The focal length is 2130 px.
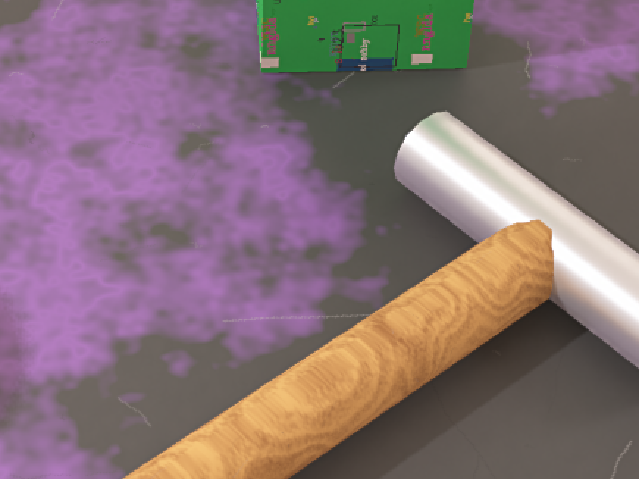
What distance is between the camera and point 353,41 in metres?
0.703

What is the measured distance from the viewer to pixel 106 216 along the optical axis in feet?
2.173

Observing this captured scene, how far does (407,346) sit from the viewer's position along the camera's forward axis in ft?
1.966

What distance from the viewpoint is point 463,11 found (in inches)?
27.45

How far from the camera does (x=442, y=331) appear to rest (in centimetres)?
60.5

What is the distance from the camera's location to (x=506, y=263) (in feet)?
2.035

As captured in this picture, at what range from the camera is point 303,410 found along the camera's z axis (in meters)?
0.581

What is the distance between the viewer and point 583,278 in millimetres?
622

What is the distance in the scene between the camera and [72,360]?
2.038 feet
